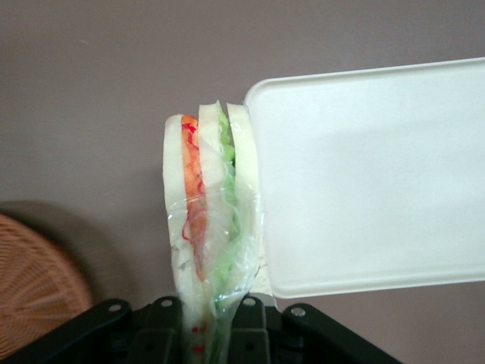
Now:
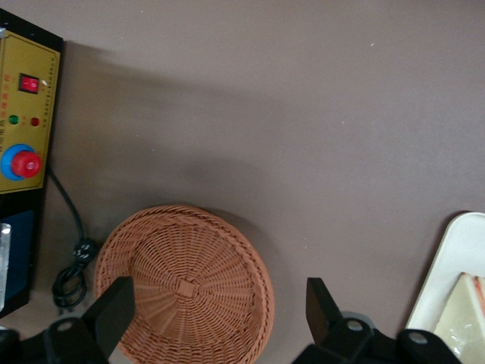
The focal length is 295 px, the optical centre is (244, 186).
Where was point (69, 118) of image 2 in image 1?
out of view
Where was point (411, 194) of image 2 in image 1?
[194, 95]
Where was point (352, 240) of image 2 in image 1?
[158, 175]
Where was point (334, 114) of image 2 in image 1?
[71, 38]
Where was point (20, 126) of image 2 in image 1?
out of view
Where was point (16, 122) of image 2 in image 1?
out of view
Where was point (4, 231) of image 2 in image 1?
out of view
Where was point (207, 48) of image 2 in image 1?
out of view
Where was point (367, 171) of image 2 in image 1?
[137, 89]
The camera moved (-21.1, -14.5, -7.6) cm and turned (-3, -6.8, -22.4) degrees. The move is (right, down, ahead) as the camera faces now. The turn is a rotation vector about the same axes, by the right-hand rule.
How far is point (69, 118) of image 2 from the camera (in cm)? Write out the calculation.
In image 1: out of view, so can't triangulate
Depth by eye: about 50.4 cm
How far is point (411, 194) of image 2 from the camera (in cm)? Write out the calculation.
In image 1: (194, 95)
Lens distortion: small
Corrected for the turn = (194, 95) rotated by (3, 6.8, 22.4) degrees = (270, 73)
Disparity in x = 270 - 411 = -141 px
Pixels from centre = 270 - 244 = 26 px
Depth = (focal length * move right - pixels from centre * move ahead) / disparity = (295 * (-21.1) - 26 * (-7.6)) / (-141) = (-6224.5 - (-197.6)) / (-141) = -6026.9 / (-141) = 42.7 cm
